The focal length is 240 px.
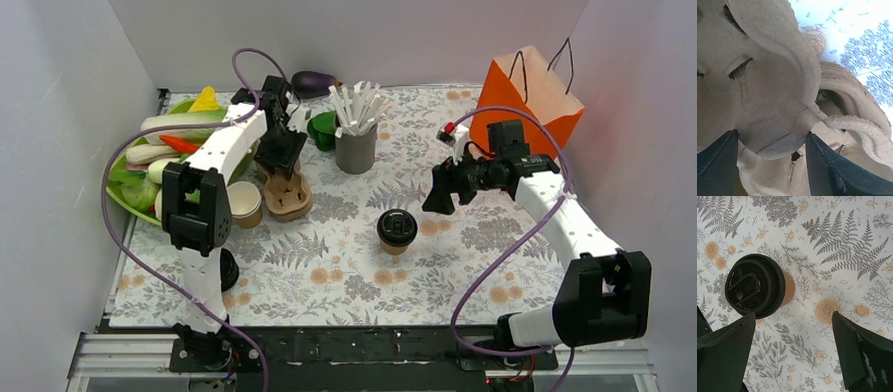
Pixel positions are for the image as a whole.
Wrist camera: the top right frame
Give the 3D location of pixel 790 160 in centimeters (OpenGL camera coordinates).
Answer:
(-0.4, -5.0, -19.2)

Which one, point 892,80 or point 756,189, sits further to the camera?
point 892,80

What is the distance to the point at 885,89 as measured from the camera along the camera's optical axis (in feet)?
0.782

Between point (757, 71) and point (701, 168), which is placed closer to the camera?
point (701, 168)

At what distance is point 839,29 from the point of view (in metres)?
0.201

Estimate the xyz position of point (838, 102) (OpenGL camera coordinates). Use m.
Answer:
(0.028, -0.003, -0.160)

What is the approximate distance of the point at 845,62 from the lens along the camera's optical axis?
21.8 cm

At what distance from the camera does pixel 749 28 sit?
4.14 inches

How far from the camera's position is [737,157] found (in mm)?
139

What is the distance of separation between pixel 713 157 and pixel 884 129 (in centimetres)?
10.9

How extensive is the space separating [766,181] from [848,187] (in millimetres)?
115

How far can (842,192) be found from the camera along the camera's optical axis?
0.071m

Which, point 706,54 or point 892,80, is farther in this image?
point 892,80

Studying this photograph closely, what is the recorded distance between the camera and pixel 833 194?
0.262ft

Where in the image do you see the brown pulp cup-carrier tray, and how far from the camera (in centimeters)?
[705,51], 15.2 centimeters

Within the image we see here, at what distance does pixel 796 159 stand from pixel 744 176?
53mm

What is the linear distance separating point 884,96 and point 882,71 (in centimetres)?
3.0

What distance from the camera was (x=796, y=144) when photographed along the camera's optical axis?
13.8cm
